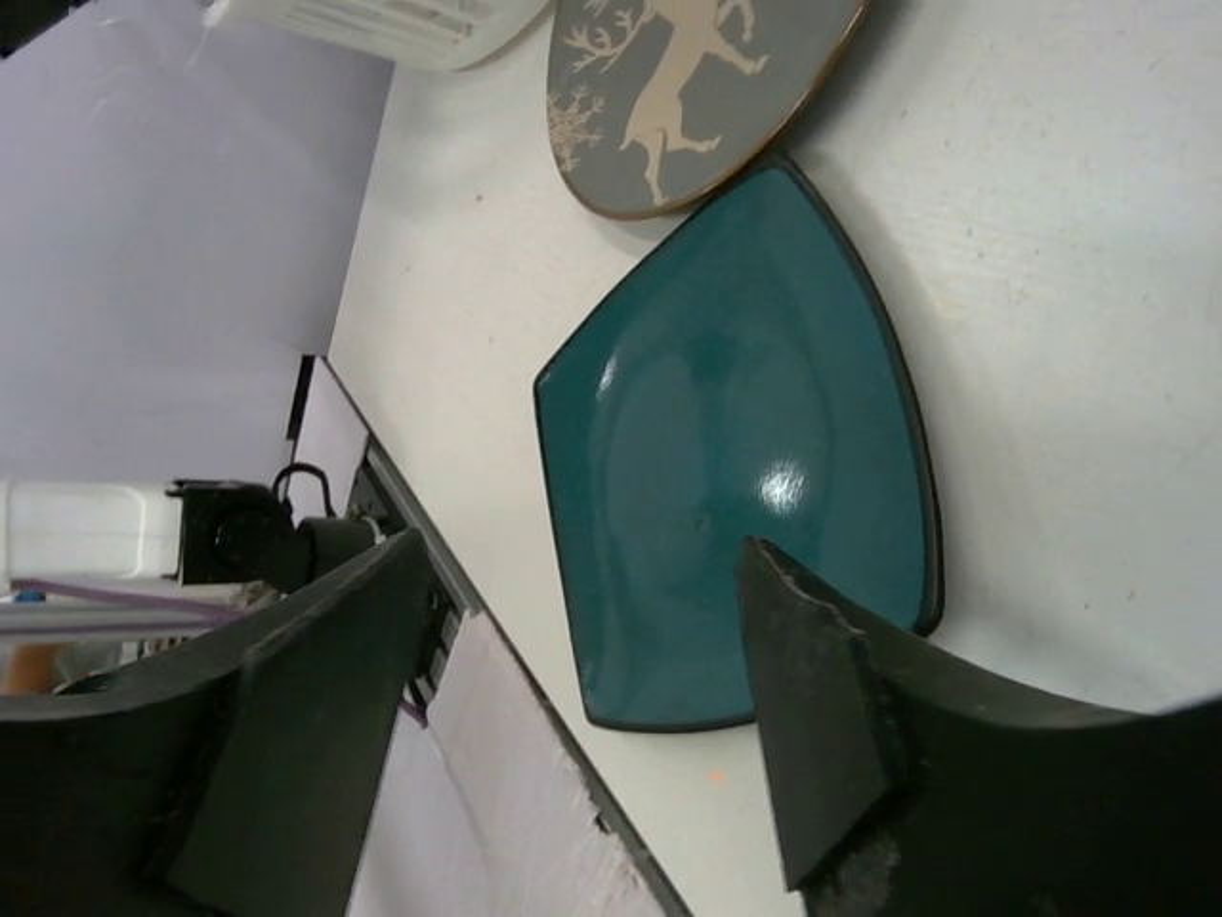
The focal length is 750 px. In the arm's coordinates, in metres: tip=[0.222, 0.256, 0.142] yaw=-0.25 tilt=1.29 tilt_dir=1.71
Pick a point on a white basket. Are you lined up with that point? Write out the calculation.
White basket: pixel (417, 33)
Going straight down, the gripper lands at: (885, 576)
Gap right in the picture ≈ -0.229 m
Gap up in the picture ≈ 0.312 m
Picture right, in the arm's axes = (cos(yaw), sin(yaw)) = (cos(-0.25), sin(-0.25)) = (0.969, -0.247)
Picture up, in the arm's axes = (-sin(yaw), cos(yaw)) = (0.247, 0.969)
Move = gap right × picture right + gap up × picture up = -0.229 × (0.969, -0.247) + 0.312 × (0.247, 0.969) = (-0.145, 0.359) m
Goal = tip + move = (0.222, 0.256) + (-0.145, 0.359) = (0.077, 0.615) m
Length of the move = √((-0.145)² + 0.359²) = 0.387 m
Lined up (within 0.02 m)? 0.387 ≥ 0.02, so no
